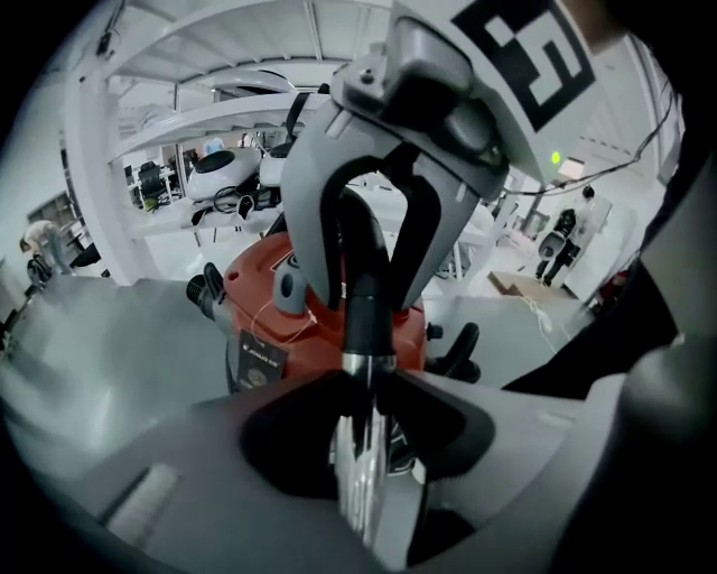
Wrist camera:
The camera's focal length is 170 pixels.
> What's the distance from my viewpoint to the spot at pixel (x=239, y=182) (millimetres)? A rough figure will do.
525
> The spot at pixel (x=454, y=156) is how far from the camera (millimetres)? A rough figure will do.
82
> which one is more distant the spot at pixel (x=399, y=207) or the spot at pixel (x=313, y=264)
spot at pixel (x=399, y=207)
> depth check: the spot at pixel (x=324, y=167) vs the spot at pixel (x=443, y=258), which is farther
spot at pixel (x=443, y=258)
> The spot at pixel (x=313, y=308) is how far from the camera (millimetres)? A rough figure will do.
153
